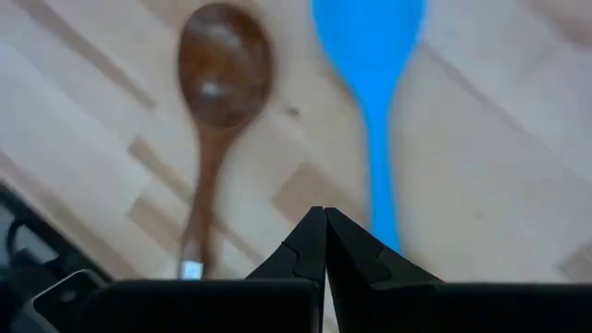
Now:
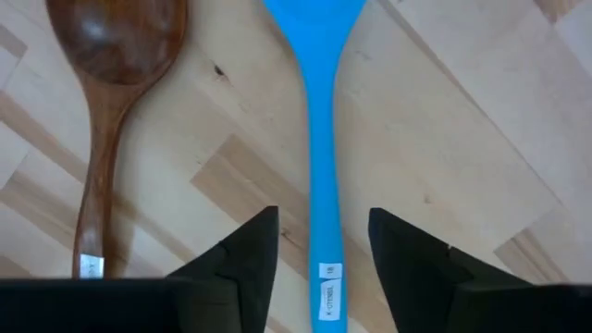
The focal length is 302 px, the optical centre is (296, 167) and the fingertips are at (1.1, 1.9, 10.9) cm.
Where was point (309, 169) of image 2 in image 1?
[370, 189]
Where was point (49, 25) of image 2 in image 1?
[174, 87]
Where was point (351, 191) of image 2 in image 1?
[407, 208]
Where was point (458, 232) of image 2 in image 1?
[513, 244]
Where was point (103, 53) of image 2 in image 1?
[212, 105]
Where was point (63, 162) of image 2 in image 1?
[175, 188]
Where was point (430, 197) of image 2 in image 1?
[483, 212]
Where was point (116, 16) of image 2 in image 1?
[221, 78]
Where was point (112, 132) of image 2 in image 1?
[214, 164]
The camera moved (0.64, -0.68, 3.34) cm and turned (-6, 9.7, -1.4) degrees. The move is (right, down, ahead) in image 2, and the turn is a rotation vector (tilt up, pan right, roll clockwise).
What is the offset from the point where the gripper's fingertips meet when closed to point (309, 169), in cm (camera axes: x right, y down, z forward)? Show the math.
Same point in image 1: (370, 189)
Lens distortion: small
With the camera's turn undone = (370, 189) rotated by (6, -9.7, 1.4) degrees = (317, 158)
Parallax in y = 158 - 169 = -11 px
Pixels from centre = 158 - 167 = -9 px
Depth = (focal length * move down - pixels from centre * move ahead) / parallax = (302 * (-0.68) - (-9) * 3.34) / (-11) = (-205.36 - (-30.06)) / (-11) = -175.3 / (-11) = 15.9 cm
Right of the camera = (x - centre x) * depth / focal length = (309 - 296) * 15.9 / 302 = 0.7 cm
Down from the camera = (y - centre y) * depth / focal length = (169 - 167) * 15.9 / 302 = 0.1 cm
From the fingertips = (right, down, depth) - fingertips = (0.7, 0.1, 15.9) - (1.1, 1.9, 10.9) = (-0.4, -1.8, 5.0) cm
Between the fingers? no
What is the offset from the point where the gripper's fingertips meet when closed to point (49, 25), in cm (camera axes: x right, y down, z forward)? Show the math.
Same point in image 1: (174, 87)
Lens distortion: small
With the camera's turn undone = (174, 87) rotated by (6, -9.7, 1.4) degrees = (106, 39)
Parallax in x = 106 - 49 = 57 px
Pixels from centre = 106 - 296 = -190 px
Depth = (focal length * move right - pixels from centre * move ahead) / parallax = (302 * 0.64 - (-190) * 3.34) / 57 = (193.28 - (-634.6)) / 57 = 827.88 / 57 = 14.5 cm
Right of the camera: about -12.0 cm
Down from the camera: about -6.9 cm
From the fingertips = (right, down, depth) - fingertips = (-12.0, -6.9, 14.5) - (1.1, 1.9, 10.9) = (-13.1, -8.8, 3.6) cm
Between the fingers? no
